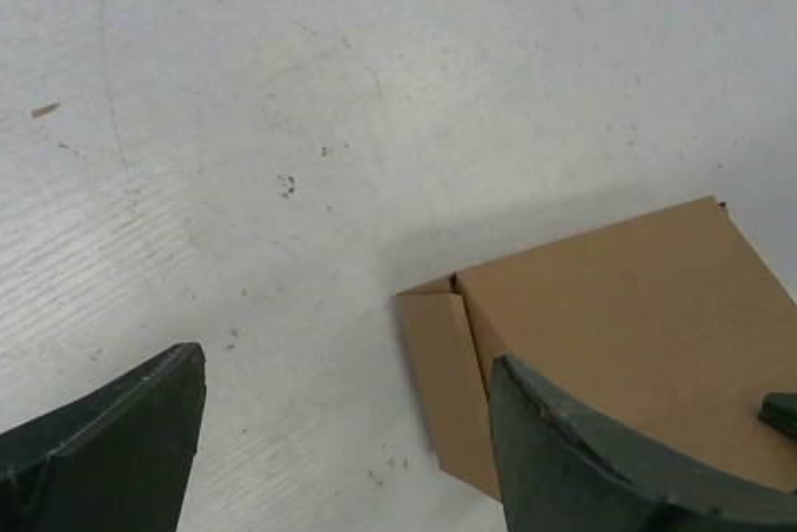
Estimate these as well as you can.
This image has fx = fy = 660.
For the box at (623, 326), what's the left/right correction for the gripper (m)?
Right 0.112m
How far must you still advance to be level with the box at (623, 326) (m)?
0.083m
